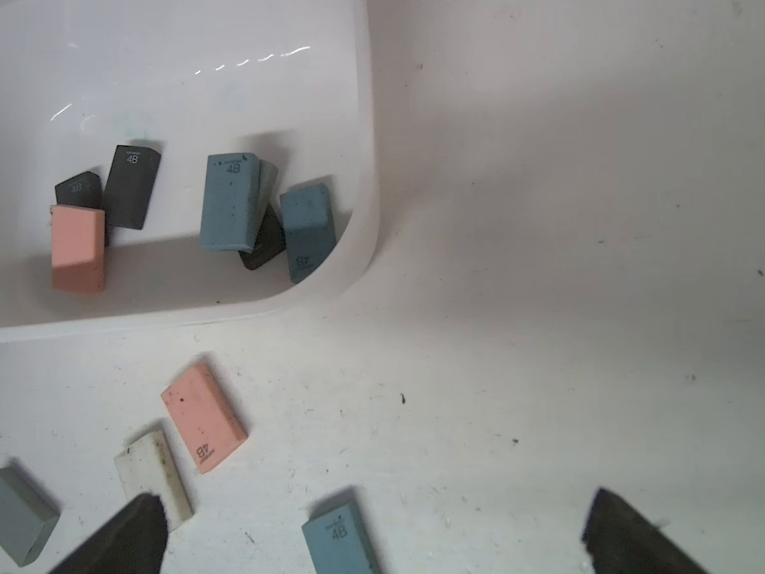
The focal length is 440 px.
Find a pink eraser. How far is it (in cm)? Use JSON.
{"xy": [205, 414], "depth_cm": 21.6}
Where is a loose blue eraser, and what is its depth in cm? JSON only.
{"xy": [344, 565], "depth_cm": 18.9}
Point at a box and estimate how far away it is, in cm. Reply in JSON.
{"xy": [187, 19], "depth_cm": 23.2}
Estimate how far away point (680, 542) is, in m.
0.172
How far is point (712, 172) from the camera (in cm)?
19.5
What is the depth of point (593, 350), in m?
0.192
